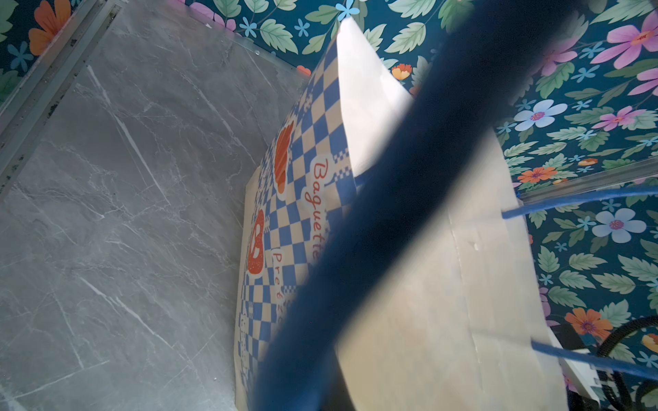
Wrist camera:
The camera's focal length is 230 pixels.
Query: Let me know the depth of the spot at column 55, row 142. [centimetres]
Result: Close to 27.3 centimetres.
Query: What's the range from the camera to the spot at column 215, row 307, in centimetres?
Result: It's roughly 30.3 centimetres from the lens.
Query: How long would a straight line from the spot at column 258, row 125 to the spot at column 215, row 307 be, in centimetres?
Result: Approximately 27.6 centimetres.
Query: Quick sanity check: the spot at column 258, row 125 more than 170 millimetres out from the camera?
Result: Yes.
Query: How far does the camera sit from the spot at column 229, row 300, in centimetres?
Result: Somewhere near 31.2 centimetres.
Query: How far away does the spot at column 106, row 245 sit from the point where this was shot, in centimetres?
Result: It's 27.1 centimetres away.
